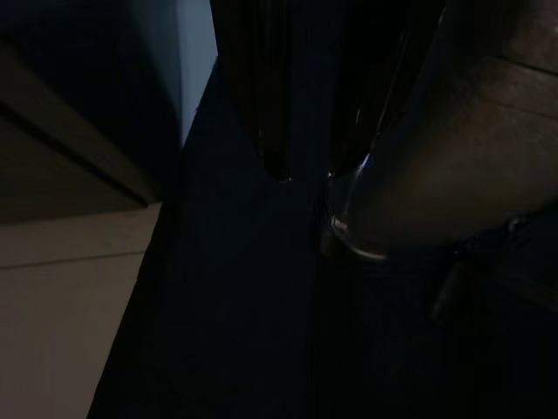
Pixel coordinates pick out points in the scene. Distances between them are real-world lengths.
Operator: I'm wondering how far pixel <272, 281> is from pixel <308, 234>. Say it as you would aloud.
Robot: eleven centimetres
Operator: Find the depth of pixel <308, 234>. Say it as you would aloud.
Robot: sixty-five centimetres
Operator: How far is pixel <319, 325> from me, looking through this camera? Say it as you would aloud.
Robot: fifty-nine centimetres
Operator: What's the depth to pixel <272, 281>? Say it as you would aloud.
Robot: sixty-three centimetres
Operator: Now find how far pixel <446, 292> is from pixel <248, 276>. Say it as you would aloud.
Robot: thirty-five centimetres
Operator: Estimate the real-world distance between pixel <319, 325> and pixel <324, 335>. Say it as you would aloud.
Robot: two centimetres
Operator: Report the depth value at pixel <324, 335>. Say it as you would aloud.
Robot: fifty-nine centimetres
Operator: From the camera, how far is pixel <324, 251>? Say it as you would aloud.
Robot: sixty-three centimetres
